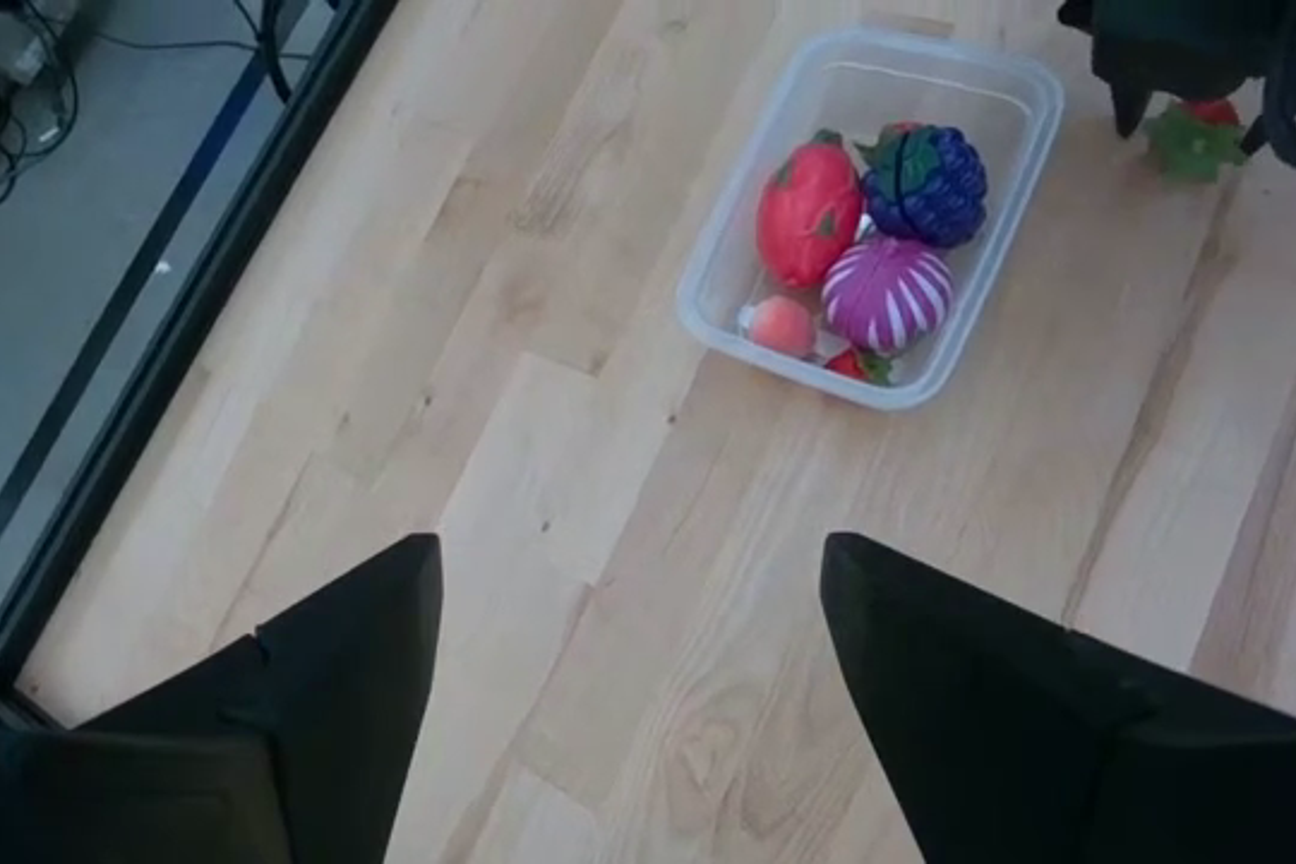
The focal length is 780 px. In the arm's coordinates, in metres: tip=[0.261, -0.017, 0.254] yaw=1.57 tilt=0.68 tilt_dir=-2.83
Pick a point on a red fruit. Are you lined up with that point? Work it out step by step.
Red fruit: at (807, 212)
Going straight down, the gripper lands at: (731, 642)
Error right in the picture ≈ 0.048 m
Error up in the picture ≈ 0.186 m
Picture right, in the arm's axes = (cos(yaw), sin(yaw)) = (cos(1.57), sin(1.57)) = (0.001, 1.000)
Picture up, in the arm's axes = (-sin(yaw), cos(yaw)) = (-1.000, 0.001)
Move = error right · picture right + error up · picture up = 0.048 · (0.001, 1.000) + 0.186 · (-1.000, 0.001) = (-0.186, 0.048) m
Target = tip + move = (0.261, -0.017) + (-0.186, 0.048) = (0.075, 0.031) m
Distance to move = √((-0.186)² + 0.048²) = 0.192 m
Lined up (within 0.02 m)? 0.192 ≥ 0.02, so no
